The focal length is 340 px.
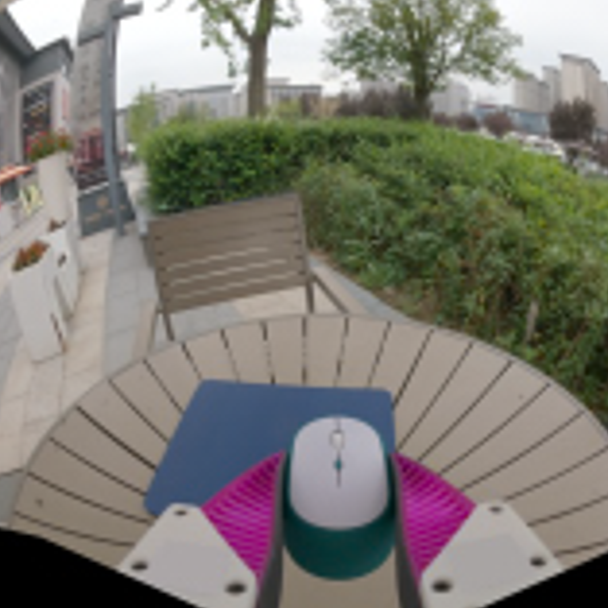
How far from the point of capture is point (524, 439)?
313mm

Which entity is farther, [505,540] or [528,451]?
[528,451]

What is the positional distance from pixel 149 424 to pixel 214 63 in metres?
4.981

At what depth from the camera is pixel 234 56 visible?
371.4cm

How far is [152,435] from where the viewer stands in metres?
0.365

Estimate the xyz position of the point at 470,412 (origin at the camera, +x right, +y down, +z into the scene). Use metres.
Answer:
(0.202, 0.132, 0.364)

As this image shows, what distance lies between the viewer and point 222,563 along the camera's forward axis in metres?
0.068

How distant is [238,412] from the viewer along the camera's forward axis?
393 millimetres

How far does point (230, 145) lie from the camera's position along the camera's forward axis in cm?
296.6

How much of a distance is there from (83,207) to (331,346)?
5018 millimetres

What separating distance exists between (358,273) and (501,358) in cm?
187.3

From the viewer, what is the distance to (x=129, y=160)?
4.013m

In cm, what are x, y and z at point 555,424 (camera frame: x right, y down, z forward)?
(31.5, 14.8, 32.0)

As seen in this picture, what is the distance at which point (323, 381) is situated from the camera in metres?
0.438

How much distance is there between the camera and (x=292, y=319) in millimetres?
573

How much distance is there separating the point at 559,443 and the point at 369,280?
6.392 feet

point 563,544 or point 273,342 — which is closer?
point 563,544

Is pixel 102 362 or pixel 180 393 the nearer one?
pixel 180 393

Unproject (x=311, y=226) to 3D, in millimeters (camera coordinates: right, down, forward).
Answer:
(55, -637, 2733)

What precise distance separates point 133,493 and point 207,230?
31.01 inches

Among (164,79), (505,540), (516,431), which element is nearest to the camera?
(505,540)

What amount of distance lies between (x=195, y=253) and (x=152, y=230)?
15.2cm

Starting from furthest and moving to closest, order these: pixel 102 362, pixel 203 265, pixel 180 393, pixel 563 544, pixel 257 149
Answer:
pixel 257 149, pixel 102 362, pixel 203 265, pixel 180 393, pixel 563 544
